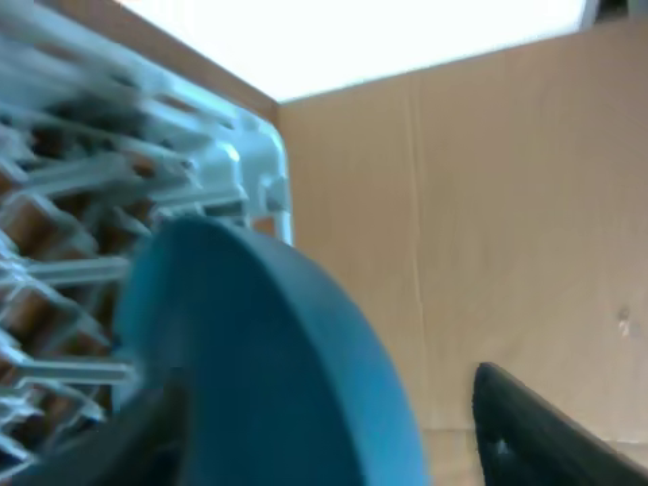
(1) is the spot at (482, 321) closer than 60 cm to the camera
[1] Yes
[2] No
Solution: [1] Yes
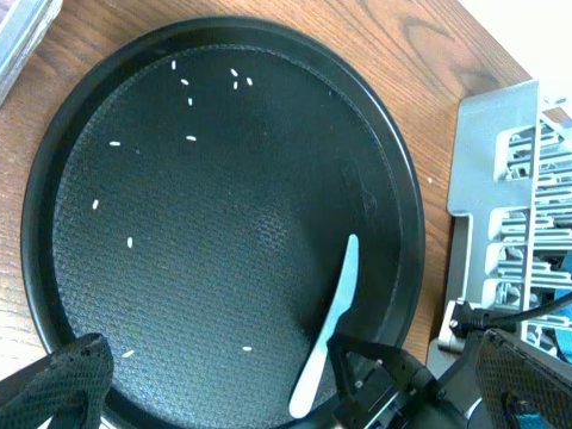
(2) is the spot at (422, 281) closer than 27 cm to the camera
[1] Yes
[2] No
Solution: [2] No
